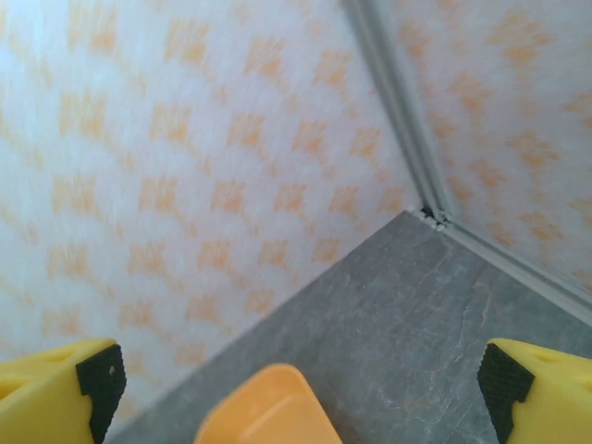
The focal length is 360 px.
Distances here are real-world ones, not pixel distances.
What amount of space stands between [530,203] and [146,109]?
0.475m

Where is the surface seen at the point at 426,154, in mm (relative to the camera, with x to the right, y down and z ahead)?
(199, -100, 565)

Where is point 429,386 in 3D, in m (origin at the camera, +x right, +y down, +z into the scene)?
(0.149, 0.192, 0.413)

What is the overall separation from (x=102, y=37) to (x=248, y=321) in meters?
0.453

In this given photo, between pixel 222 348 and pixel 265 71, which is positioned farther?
pixel 222 348

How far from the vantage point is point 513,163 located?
0.418m

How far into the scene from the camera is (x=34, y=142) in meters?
0.396

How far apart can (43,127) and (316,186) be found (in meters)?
0.353

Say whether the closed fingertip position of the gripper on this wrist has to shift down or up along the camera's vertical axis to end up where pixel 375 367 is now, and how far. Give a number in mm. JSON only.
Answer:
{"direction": "down", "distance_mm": 154}

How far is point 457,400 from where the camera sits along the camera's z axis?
0.389 m

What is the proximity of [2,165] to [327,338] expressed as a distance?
0.454 meters

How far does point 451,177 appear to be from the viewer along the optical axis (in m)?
0.561

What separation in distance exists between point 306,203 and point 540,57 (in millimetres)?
343

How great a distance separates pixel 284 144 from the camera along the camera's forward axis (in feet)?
1.673

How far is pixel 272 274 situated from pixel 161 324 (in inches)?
7.37

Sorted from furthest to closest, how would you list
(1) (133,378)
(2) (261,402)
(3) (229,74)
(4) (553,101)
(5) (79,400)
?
(1) (133,378) → (2) (261,402) → (3) (229,74) → (4) (553,101) → (5) (79,400)

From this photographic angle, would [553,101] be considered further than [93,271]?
No

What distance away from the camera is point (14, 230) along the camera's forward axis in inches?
16.75

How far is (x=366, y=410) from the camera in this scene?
0.427 metres

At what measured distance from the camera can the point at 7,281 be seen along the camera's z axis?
0.446m

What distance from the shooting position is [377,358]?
0.467 m

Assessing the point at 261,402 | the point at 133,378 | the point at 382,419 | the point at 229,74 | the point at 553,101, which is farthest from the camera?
the point at 133,378

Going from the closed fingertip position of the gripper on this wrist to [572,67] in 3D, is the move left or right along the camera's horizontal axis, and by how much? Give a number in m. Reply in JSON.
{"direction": "right", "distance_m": 0.217}

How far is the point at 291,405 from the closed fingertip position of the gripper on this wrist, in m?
0.430

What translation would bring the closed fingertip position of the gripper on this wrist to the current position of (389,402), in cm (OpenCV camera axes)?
(10.5, 18.0, 32.7)

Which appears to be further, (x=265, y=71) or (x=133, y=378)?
(x=133, y=378)

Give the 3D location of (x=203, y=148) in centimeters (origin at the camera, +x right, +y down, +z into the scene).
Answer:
(-12.6, -9.2, 47.0)
